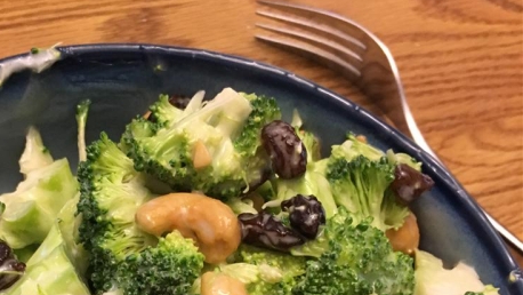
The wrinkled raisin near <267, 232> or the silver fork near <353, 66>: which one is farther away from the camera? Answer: The silver fork.
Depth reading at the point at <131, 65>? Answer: 24.2cm.
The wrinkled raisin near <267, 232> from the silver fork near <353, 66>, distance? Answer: 7.0cm.
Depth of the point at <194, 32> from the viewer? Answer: 27.1cm.
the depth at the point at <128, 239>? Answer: 22.2cm.
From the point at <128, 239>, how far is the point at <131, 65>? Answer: 4.6cm.
